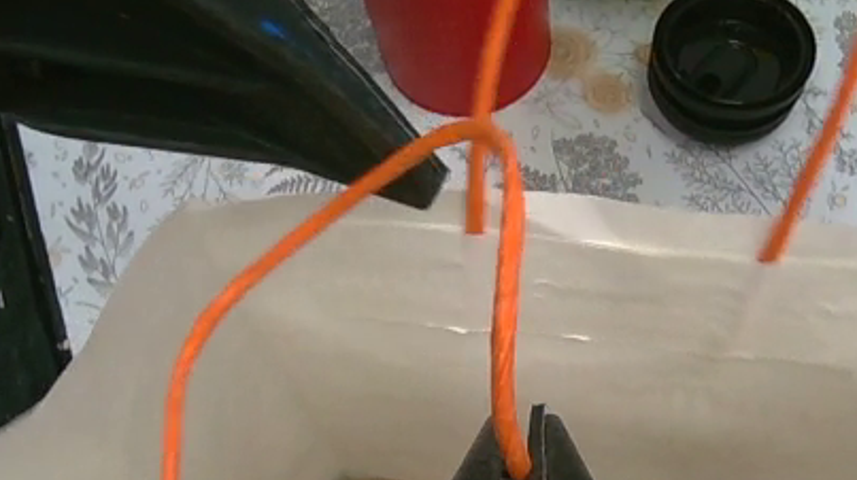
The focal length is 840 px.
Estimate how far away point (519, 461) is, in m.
0.12
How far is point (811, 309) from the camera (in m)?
0.22
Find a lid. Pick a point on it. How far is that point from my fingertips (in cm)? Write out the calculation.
Where the fingertips would meet: pixel (526, 433), depth ≈ 14.9 cm
Lid: pixel (734, 49), depth ≈ 48.3 cm
Ahead = object depth - fingertip depth = 48.3 - 14.9 = 33.4 cm
Right of the fingertips ≈ 11.7 cm
Down from the fingertips ≈ -17.9 cm
Total distance = sqrt(ahead^2 + right^2 + down^2) = sqrt(33.4^2 + 11.7^2 + (-17.9)^2) = 39.7 cm
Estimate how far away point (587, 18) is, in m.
0.53
